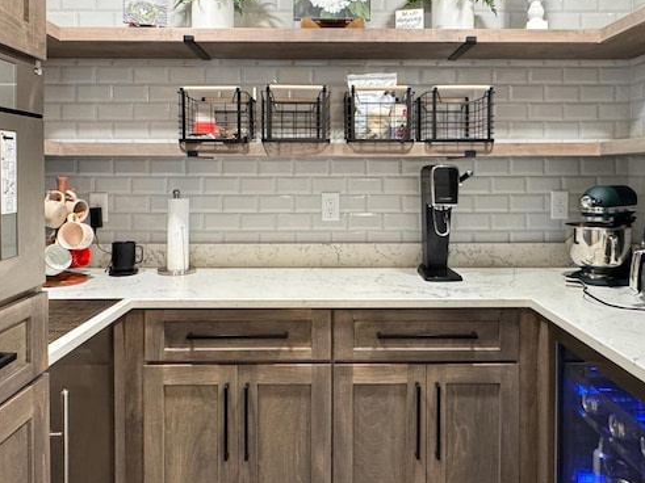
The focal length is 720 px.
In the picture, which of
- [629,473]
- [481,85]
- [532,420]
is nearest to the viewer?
[629,473]

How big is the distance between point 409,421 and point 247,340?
0.58m

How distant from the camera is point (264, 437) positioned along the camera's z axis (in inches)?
90.6

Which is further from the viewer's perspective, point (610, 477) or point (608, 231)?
point (608, 231)

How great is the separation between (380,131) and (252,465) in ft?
4.07

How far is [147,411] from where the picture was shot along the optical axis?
2289 millimetres

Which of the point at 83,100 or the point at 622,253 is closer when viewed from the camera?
the point at 622,253

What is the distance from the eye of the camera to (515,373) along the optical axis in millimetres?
2279

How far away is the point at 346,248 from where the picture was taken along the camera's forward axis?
9.72ft

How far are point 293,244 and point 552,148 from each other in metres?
1.08

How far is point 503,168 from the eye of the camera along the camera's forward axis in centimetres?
295

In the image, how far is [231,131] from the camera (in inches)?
110

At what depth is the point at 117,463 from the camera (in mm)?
2237

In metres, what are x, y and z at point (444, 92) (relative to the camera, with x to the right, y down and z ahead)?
(0.49, -0.60, 2.87)

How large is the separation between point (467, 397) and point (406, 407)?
0.64 ft

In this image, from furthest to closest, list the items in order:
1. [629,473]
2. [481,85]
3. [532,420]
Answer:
[481,85], [532,420], [629,473]

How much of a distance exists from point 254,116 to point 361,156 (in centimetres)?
50

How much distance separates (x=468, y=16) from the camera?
2646 mm

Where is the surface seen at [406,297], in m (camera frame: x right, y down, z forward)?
(0.27, 0.18, 2.29)

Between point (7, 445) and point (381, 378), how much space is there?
1.24 meters

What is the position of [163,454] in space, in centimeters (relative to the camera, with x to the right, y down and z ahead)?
(-50, 67, 229)

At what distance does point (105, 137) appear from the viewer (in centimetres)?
297
